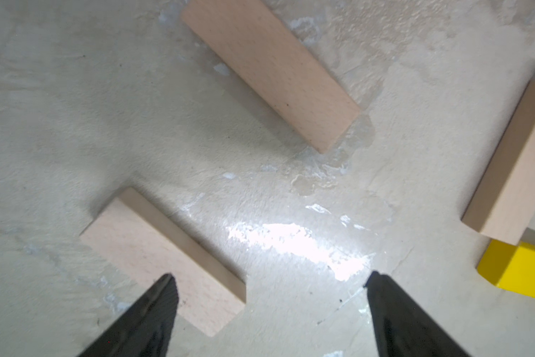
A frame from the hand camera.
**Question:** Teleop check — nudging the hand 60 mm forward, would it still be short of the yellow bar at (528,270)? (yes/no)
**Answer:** No.

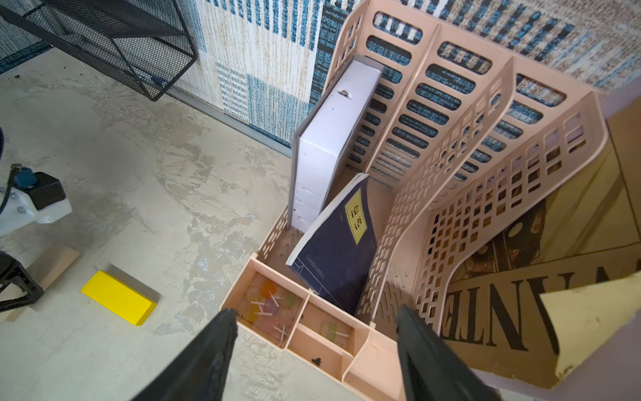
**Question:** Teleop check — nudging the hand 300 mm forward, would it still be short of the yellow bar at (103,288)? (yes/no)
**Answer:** No.

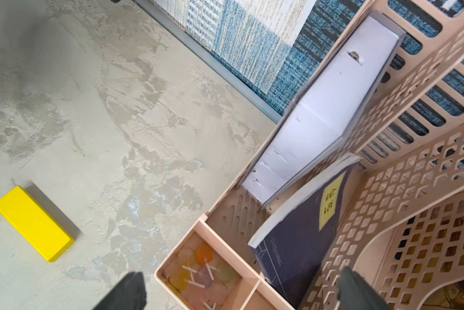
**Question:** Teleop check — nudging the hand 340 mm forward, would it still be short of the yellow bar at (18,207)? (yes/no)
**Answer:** No.

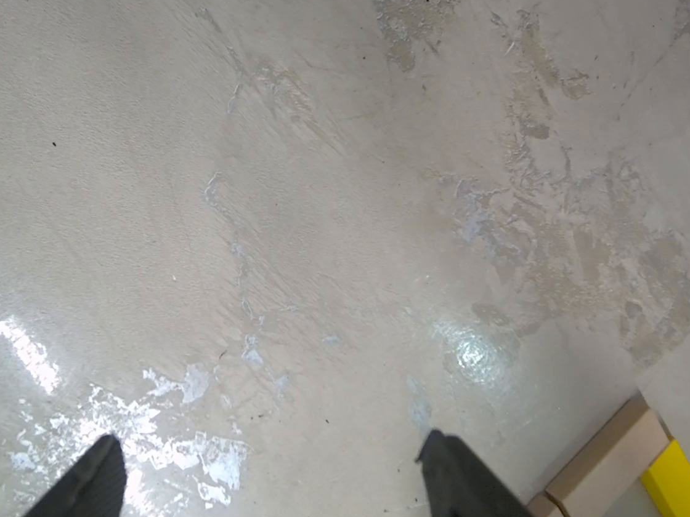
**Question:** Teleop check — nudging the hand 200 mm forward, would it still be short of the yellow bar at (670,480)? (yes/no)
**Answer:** No.

